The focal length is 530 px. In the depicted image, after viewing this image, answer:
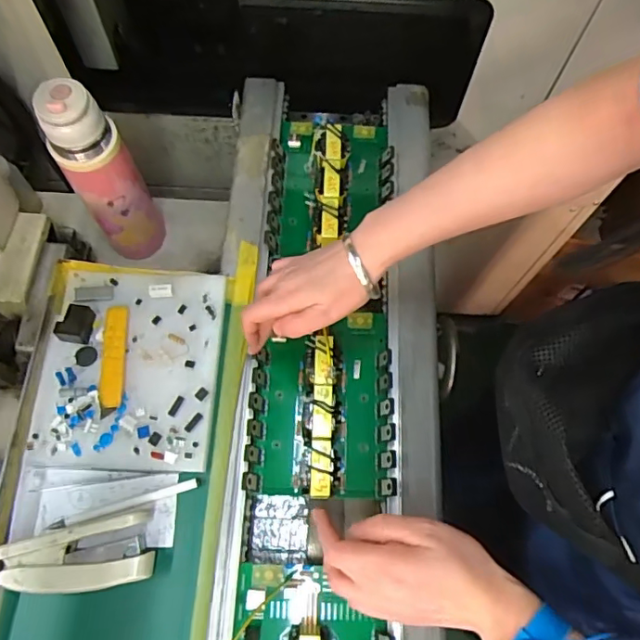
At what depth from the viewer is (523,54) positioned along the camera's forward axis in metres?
0.59

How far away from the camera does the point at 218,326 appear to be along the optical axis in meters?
0.51

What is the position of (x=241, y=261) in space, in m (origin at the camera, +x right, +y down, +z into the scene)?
(-0.080, -0.060, 0.548)

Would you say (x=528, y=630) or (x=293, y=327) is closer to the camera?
(x=528, y=630)

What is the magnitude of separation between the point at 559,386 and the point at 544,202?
0.14 m

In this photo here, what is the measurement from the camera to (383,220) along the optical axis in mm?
402

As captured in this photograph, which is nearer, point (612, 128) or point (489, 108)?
point (612, 128)

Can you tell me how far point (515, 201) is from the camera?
1.244ft

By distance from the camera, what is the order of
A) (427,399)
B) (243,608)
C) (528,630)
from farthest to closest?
(427,399) → (243,608) → (528,630)

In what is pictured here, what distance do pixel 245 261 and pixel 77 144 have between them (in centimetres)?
18.4

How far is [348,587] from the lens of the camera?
362 mm

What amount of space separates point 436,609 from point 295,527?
0.24 meters

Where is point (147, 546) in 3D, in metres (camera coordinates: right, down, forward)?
(-0.144, 0.190, 0.448)

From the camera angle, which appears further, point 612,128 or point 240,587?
point 240,587

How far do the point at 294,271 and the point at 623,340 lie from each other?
0.26 m

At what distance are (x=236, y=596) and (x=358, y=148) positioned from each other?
0.48m

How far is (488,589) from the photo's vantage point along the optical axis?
0.33 metres

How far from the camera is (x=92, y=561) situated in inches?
16.63

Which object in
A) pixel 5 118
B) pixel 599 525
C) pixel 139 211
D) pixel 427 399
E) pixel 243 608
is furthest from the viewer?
pixel 5 118

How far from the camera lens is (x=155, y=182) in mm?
822

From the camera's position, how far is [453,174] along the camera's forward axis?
1.270ft

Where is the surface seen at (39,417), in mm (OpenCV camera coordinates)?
(-248, 87, 473)
